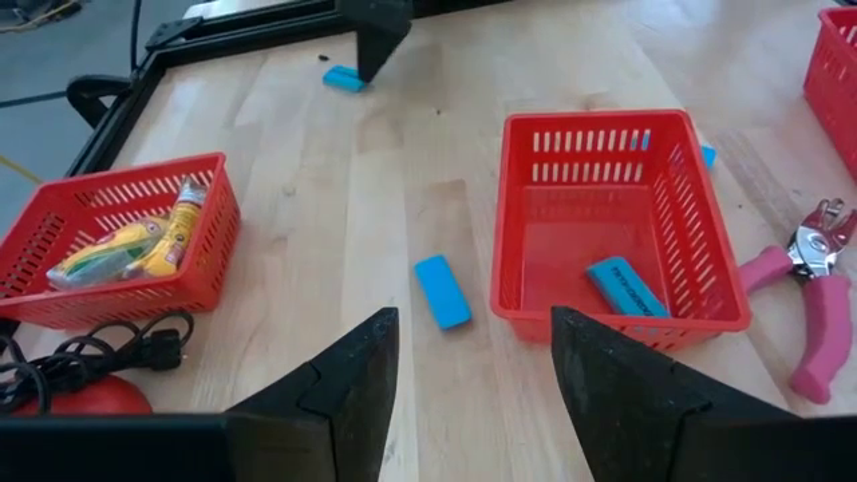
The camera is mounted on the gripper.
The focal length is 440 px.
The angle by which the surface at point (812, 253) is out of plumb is 88 degrees.
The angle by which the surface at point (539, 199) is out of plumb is 87 degrees.
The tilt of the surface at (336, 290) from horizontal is 0 degrees.
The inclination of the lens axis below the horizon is 51 degrees.
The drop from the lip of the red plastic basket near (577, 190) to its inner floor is 5.7 cm.
